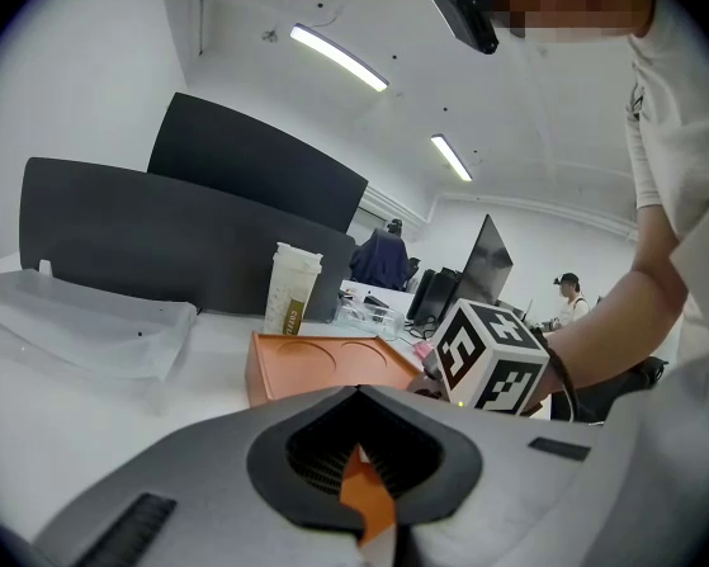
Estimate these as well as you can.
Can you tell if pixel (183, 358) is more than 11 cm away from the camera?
Yes
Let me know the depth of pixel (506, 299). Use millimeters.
2938 mm, roughly.
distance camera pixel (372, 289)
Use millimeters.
The camera is 1312 mm from pixel (372, 289).
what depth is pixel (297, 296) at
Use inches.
Somewhere near 13.0 in.
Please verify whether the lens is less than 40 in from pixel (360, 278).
No
